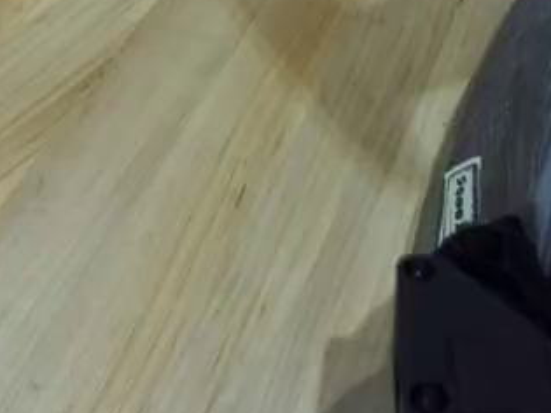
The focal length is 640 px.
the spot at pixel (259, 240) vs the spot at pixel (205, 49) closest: The spot at pixel (259, 240).
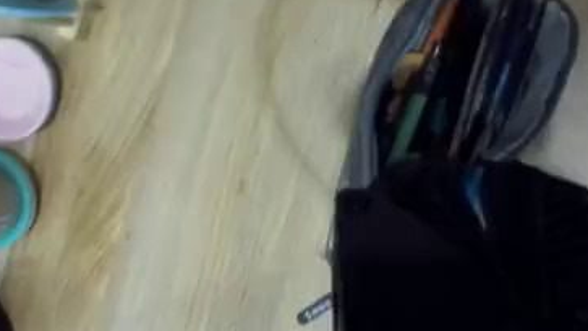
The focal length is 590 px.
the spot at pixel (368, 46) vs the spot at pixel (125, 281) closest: The spot at pixel (368, 46).
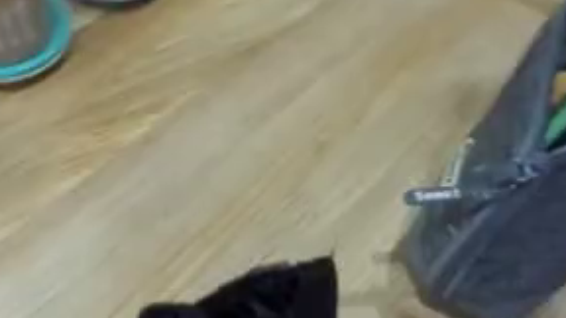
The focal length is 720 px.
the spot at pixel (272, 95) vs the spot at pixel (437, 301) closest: The spot at pixel (437, 301).
